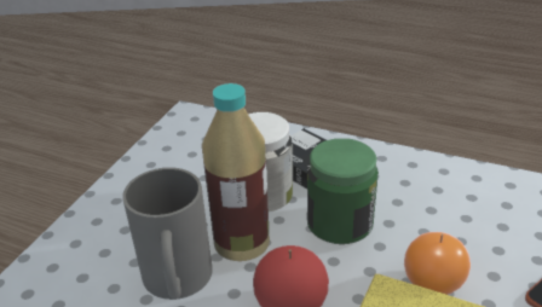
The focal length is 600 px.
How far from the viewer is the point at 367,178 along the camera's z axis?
2.020ft

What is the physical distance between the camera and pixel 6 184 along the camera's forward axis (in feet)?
7.559

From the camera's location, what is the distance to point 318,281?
0.550 metres

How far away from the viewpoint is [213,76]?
294.9cm

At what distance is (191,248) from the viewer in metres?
0.578

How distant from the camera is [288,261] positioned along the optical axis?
553mm

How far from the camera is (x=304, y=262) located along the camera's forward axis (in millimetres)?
553

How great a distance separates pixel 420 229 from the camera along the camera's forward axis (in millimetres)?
680

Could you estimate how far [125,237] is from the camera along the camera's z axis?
2.244 feet
